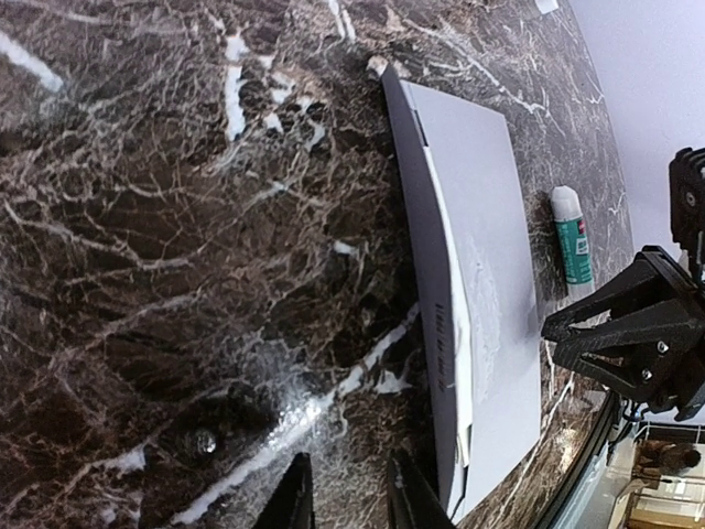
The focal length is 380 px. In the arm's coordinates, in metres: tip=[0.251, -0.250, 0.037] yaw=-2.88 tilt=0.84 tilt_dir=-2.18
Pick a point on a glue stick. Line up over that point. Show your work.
Glue stick: pixel (568, 219)
Where the gripper would land: (298, 439)
Offset right in the picture ≈ 0.217 m
Offset up in the picture ≈ 0.097 m
Picture right, in the arm's axes = (cos(yaw), sin(yaw)) = (cos(-2.88), sin(-2.88)) = (-0.966, -0.259)
Picture up, in the arm's axes = (-sin(yaw), cos(yaw)) = (0.259, -0.966)
Move = offset right * picture right + offset up * picture up = 0.217 * (-0.966, -0.259) + 0.097 * (0.259, -0.966) = (-0.184, -0.150) m
Target = tip + move = (0.251, -0.250) + (-0.184, -0.150) = (0.067, -0.400) m
Distance to move = sqrt((-0.184)^2 + (-0.150)^2) = 0.237 m
Already lined up (within 0.02 m)? 0.237 >= 0.02, so no
